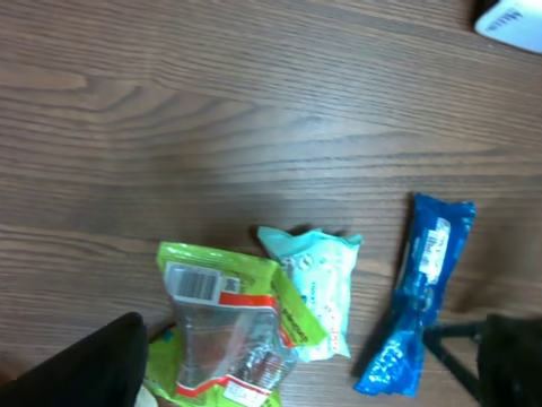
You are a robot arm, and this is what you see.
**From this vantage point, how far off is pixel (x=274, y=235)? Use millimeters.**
around 293 millimeters

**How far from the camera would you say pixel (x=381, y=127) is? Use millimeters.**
around 317 millimeters

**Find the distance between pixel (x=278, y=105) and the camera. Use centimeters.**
around 30.9 centimeters

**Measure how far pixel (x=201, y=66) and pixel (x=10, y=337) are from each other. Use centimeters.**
around 26.9 centimeters

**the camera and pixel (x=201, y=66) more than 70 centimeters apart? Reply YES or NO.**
NO

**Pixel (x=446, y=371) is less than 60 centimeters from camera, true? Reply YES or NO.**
YES

